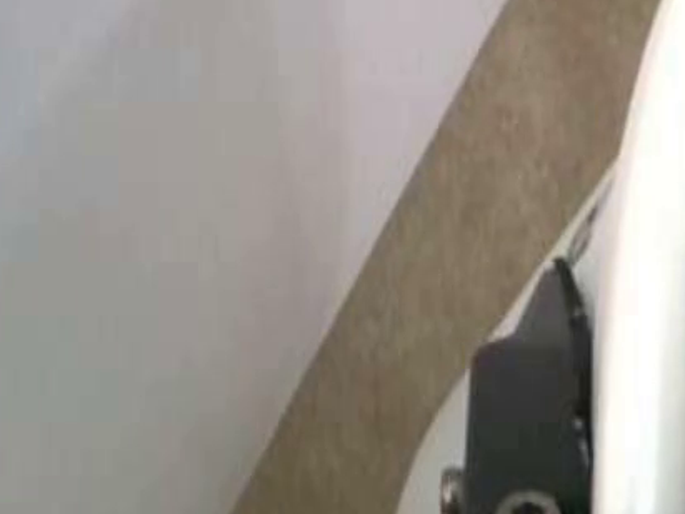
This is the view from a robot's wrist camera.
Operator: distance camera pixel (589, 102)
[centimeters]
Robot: Its depth is about 66.2cm.
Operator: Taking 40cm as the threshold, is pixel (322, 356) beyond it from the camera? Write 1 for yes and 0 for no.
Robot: 1
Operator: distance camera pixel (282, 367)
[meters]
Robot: Its depth is about 0.491m.
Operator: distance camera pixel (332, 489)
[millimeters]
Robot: It's 493mm away.
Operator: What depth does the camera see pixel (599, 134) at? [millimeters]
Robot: Around 648mm.
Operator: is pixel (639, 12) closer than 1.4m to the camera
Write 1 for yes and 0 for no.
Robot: 1
